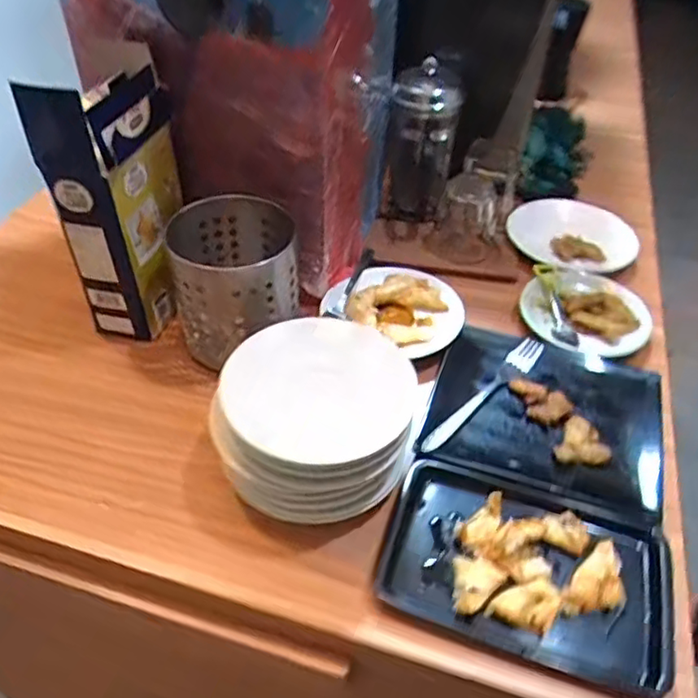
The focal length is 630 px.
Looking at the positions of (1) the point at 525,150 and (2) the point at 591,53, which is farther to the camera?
(2) the point at 591,53

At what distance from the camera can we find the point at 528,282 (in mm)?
719

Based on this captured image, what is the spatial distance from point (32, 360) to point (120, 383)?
100mm

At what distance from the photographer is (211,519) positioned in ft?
1.672

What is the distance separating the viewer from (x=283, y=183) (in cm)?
61.2

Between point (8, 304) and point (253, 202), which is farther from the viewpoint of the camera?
point (8, 304)

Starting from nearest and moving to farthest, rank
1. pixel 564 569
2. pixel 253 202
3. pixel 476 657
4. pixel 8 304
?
pixel 476 657 < pixel 564 569 < pixel 253 202 < pixel 8 304

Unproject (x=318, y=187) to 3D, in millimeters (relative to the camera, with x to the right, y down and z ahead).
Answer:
(-29, -154, 600)

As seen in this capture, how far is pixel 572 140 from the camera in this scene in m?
0.902

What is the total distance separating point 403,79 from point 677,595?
0.579m

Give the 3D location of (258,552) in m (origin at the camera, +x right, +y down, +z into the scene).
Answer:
(-0.070, 0.158, 0.486)

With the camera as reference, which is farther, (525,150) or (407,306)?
(525,150)

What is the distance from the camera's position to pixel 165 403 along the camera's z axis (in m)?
0.594

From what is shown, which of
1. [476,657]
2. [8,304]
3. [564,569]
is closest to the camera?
[476,657]

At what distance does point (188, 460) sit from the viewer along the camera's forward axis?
546 mm

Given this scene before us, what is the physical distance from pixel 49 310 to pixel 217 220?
0.709ft

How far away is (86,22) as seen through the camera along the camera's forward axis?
0.563 m

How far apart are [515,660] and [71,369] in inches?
18.57

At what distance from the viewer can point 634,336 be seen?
66.7 cm

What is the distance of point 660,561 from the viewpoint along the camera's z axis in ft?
1.597

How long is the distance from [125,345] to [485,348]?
36.4 centimetres

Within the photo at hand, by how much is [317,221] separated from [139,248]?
17.5 centimetres

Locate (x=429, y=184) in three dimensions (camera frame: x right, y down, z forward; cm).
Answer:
(10.6, -21.5, 81.9)
